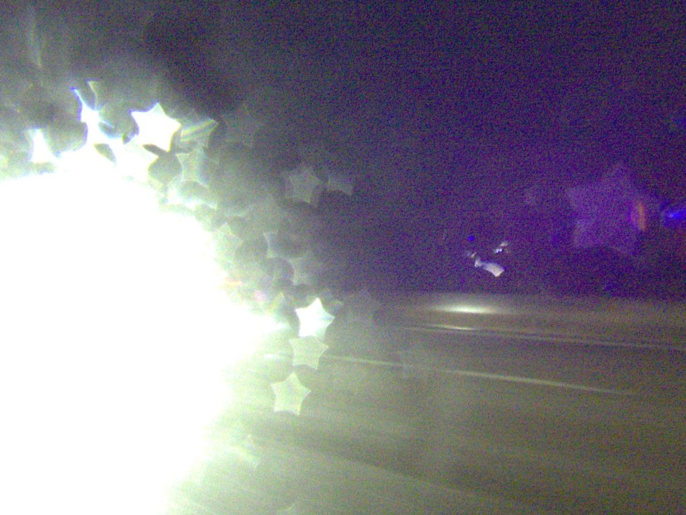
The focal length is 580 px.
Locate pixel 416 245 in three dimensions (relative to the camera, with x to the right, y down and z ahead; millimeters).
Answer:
(5878, -907, 46160)

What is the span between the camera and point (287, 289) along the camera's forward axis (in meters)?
16.7

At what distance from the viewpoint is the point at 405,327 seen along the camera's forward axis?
13.3m

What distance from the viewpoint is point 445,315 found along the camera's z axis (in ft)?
43.8

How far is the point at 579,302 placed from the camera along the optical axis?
11658 millimetres

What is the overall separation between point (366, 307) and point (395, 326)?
64.4 inches

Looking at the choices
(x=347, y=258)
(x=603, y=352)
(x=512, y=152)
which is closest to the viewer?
(x=603, y=352)

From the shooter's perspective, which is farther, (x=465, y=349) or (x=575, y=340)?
(x=575, y=340)

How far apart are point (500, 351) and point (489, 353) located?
0.45 m

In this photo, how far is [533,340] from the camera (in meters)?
10.7

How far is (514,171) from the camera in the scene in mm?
41958

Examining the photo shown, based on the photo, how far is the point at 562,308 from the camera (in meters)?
11.8

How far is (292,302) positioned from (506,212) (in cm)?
2948

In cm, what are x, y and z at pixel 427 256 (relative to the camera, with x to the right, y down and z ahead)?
(665, -10, 4588)

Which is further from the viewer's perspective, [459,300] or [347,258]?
[347,258]

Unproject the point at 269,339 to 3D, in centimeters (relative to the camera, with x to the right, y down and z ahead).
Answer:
(-145, 156, 1140)

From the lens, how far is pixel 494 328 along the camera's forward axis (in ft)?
40.8

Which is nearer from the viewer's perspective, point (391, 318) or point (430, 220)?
point (391, 318)

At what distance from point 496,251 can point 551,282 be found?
104 feet

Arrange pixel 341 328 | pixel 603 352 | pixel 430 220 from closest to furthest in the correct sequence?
pixel 603 352
pixel 341 328
pixel 430 220

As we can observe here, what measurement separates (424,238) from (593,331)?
3534cm

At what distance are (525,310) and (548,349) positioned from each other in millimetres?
2645

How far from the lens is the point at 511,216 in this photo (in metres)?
42.4
